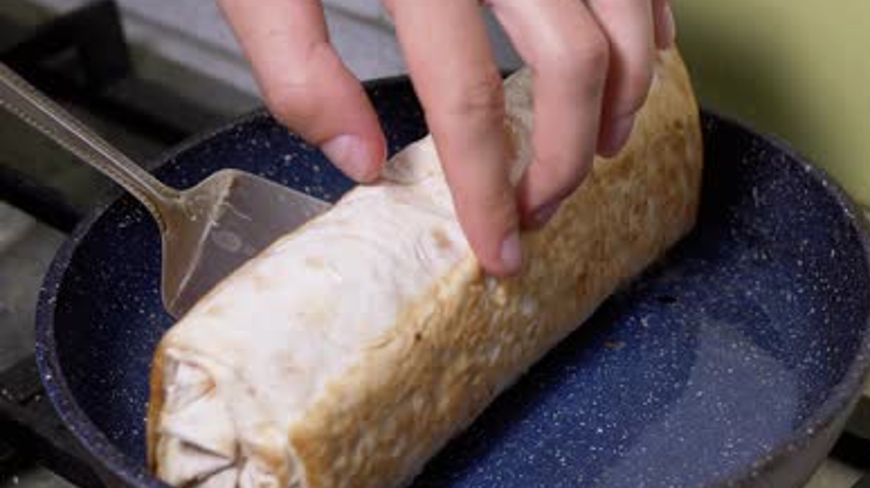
The actual distance between the spot at (799, 52) and the rolled tortilla wrap at (401, 327) is close to 19.7 cm.
The distance from the camera to the rolled tortilla wrap at (401, 327) is 69.4 cm.
The spot at (122, 351) and the spot at (304, 295) sit about 11.4 cm from each other.
